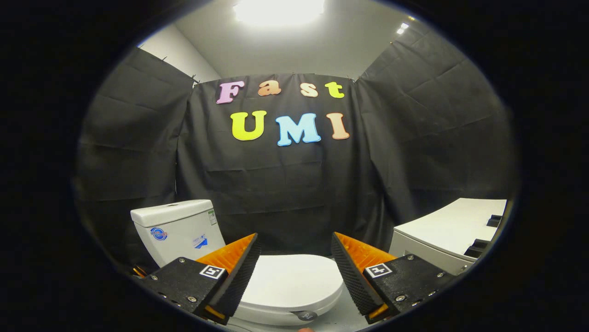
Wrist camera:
How far does the camera sit from point (276, 83), in cm? Spell it out. Answer: one hundred forty-two centimetres
When you look at this photo, can you tell me which of the two, point (426, 159) or point (362, 66), is positioned farther away from the camera that took it? Answer: point (362, 66)
Along the viewing direction, how far away is point (374, 225), in cm? Spell it out. Answer: one hundred nine centimetres
Can you estimate how far point (374, 225) is from point (336, 97), in cm? Spell it out. Answer: one hundred fifty-five centimetres
Need depth of point (325, 131) from the camera. Use cm. Spell it out. Answer: one hundred thirty-five centimetres
Give me the depth of point (336, 97). Use cm. Spell it out. Answer: one hundred forty-eight centimetres
